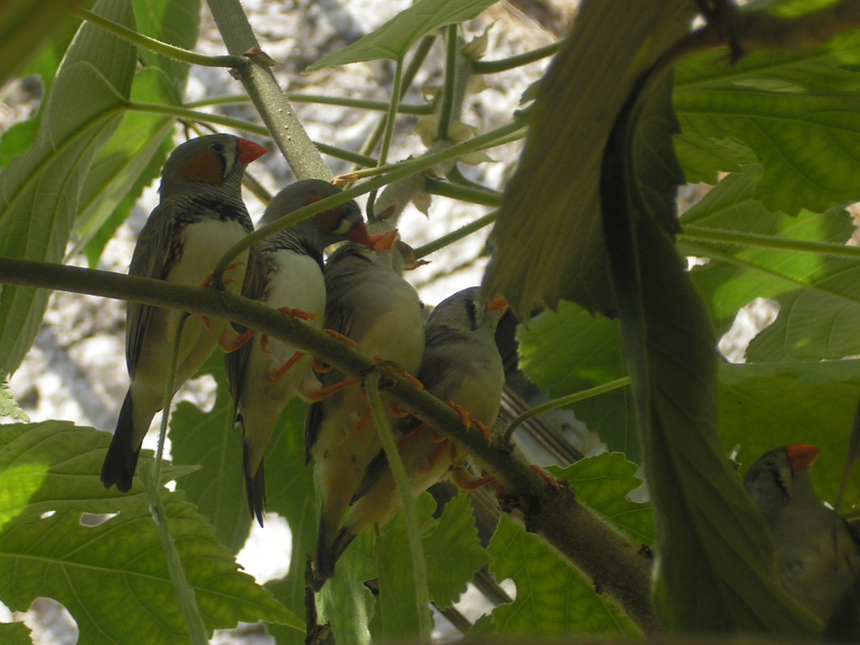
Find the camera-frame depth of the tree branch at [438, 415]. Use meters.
Approx. 0.393m

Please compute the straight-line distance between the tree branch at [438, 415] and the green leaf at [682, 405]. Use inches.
Approx. 3.8in

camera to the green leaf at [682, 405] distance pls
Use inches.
Approx. 12.2in

